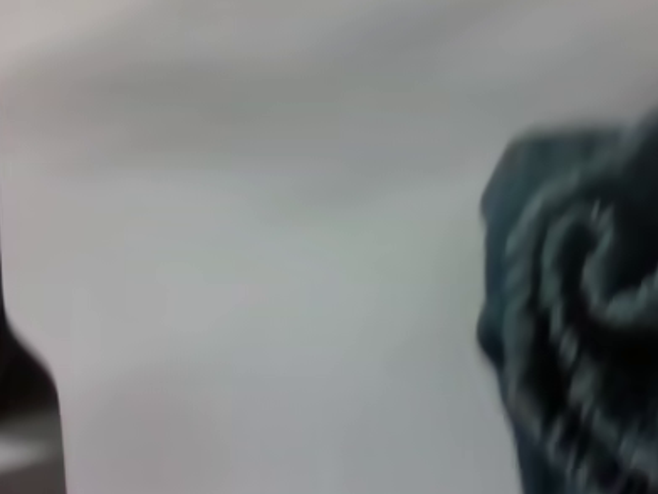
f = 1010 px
Which object, the surface at <84, 96> or the surface at <255, 232>, has more distance to the camera?
Answer: the surface at <84, 96>
How much distance separates the camera from the surface at <395, 126>?
Answer: 445 mm
how far past the surface at <522, 126> is the surface at <150, 14>, depth-wise
Answer: 112 mm
How far is the surface at <509, 449> from where the picture was taken?
Answer: 361 mm
how far the surface at <395, 126> from the surface at <255, 232>
Answer: 76 mm
Tell me the distance from the camera to the surface at <274, 298>.
Answer: 426 mm
how far between the surface at <150, 14> and the surface at <274, 298>
Answer: 190 mm
Distance of the surface at <509, 449> relative to the surface at <84, 96>?
Answer: 288 mm
